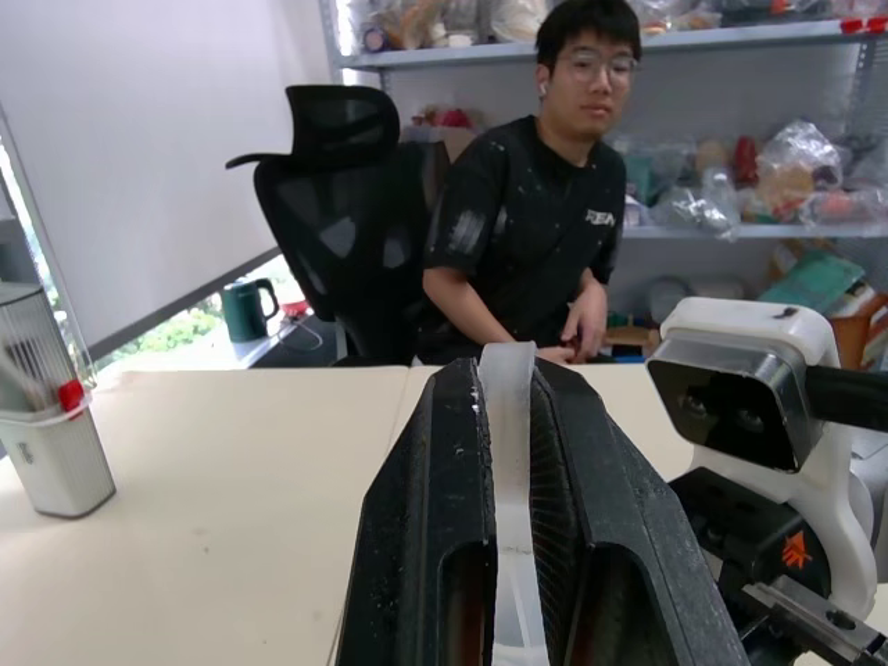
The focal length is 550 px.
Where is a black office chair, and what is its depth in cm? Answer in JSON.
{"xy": [340, 207], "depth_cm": 107.6}
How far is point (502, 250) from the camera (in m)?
1.026
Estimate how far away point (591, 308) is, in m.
1.081
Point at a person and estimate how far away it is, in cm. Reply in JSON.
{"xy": [536, 221], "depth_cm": 101.3}
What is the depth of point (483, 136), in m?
1.021
